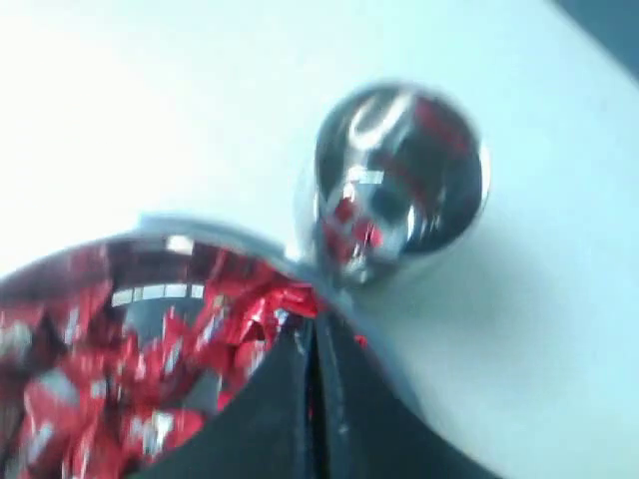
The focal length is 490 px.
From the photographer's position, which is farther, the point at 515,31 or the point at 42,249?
the point at 515,31

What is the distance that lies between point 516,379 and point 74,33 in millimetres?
289

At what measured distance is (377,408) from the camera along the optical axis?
3.03 inches

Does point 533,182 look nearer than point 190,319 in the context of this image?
No

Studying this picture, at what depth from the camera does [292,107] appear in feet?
0.88

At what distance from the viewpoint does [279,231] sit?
25.0 cm

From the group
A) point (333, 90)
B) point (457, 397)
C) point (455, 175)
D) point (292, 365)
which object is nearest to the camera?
point (292, 365)

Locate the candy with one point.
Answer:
(285, 299)

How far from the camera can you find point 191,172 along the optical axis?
0.25 meters

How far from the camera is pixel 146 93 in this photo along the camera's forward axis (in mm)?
262

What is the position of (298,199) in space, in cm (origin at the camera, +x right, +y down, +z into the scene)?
(-1.0, -1.0, 25.5)

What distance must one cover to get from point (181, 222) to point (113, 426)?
0.10m

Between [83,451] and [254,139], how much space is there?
0.16 meters

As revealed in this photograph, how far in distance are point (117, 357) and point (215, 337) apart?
42 mm

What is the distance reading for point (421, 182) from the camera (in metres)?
0.22

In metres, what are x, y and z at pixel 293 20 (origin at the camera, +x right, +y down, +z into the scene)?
(-0.014, -0.112, 0.280)

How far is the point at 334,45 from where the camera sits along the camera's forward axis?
0.28m

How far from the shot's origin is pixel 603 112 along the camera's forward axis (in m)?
0.28
